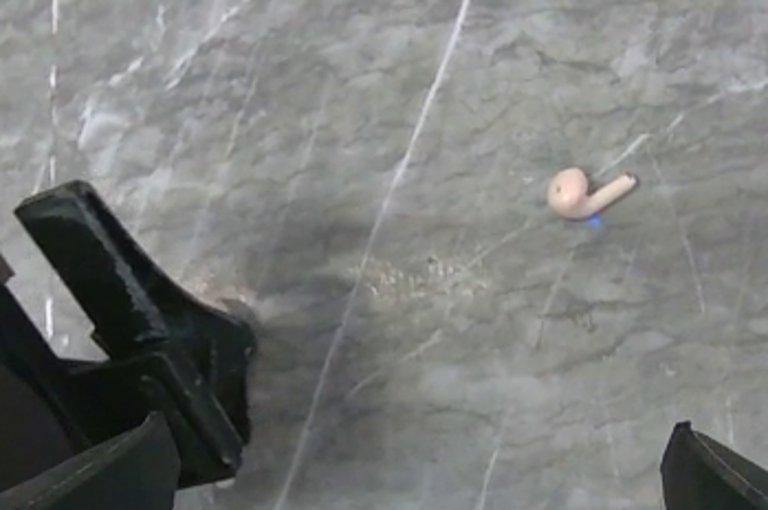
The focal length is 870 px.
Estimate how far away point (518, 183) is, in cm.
33.0
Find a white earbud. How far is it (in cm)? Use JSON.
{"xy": [568, 194], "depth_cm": 31.5}
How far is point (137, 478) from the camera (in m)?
0.133
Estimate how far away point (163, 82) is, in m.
0.368
